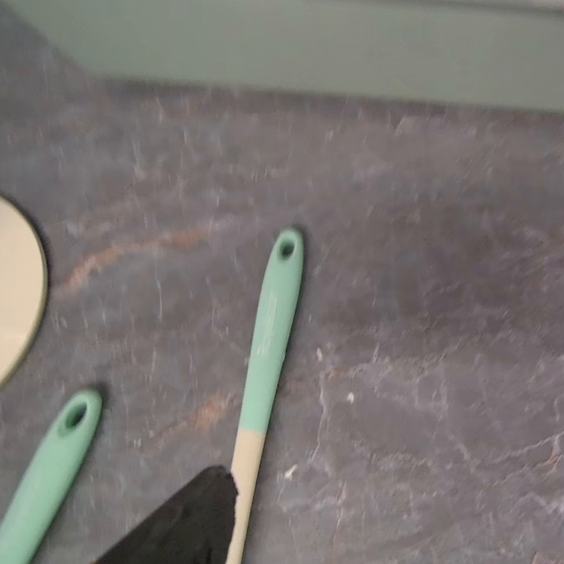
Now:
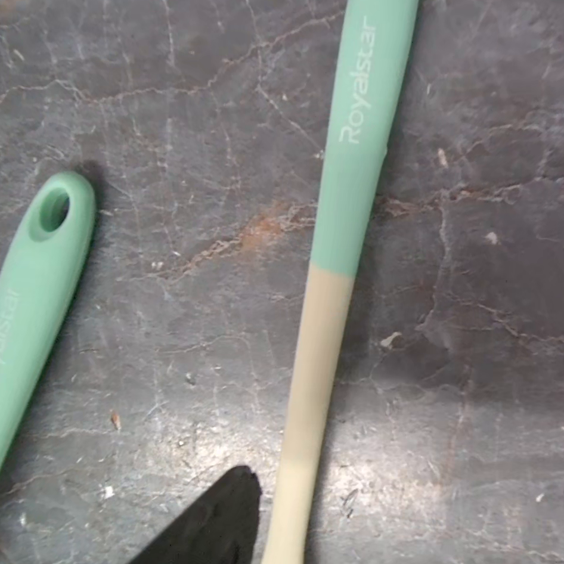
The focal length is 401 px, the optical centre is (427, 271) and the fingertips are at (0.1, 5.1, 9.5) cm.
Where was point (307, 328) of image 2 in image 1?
[236, 469]
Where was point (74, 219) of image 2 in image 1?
[88, 419]
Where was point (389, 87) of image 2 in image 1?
[285, 322]
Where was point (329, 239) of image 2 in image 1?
[251, 410]
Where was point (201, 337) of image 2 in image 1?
[163, 489]
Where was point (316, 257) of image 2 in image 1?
[242, 422]
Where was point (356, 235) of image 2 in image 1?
[267, 405]
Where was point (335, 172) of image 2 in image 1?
[255, 368]
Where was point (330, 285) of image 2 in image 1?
[251, 439]
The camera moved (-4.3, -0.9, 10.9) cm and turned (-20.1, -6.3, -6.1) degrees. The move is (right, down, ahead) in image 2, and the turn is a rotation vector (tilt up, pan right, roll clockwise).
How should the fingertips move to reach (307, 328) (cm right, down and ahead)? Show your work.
Match in image 1: (236, 469)
Lens distortion: small, but non-square pixels can throw off triangulation
Depth by eye ≈ 12.4 cm
Right of the camera ≈ -3.7 cm
Down from the camera ≈ 1.6 cm
Offset = (right, down, depth) - fingertips = (-3.7, 1.6, 12.4) - (0.1, 5.1, 9.5) = (-3.8, -3.5, 2.9) cm
Is that point where the fingertips would close? no
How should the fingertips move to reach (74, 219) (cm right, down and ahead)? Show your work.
Match in image 1: (88, 419)
Lens distortion: small
Without the rotation = (88, 419) rotated by (20.1, 6.3, 6.1) degrees = (166, 237)
Parallax in x = 166 - 74 = 92 px
Pixels from centre = 166 - 427 = -261 px
Depth = (focal length * move right - pixels from centre * move ahead) / parallax = (401 * (-4.3) - (-261) * 10.9) / 92 = (-1724.3 - (-2844.9)) / 92 = 1120.6 / 92 = 12.2 cm
Right of the camera = (x - centre x) * depth / focal length = (74 - 427) * 12.2 / 401 = -10.7 cm
Down from the camera = (y - centre y) * depth / focal length = (219 - 271) * 12.2 / 401 = -1.6 cm
Offset = (right, down, depth) - fingertips = (-10.7, -1.6, 12.2) - (0.1, 5.1, 9.5) = (-10.8, -6.7, 2.7) cm
Is that point where the fingertips would close? no
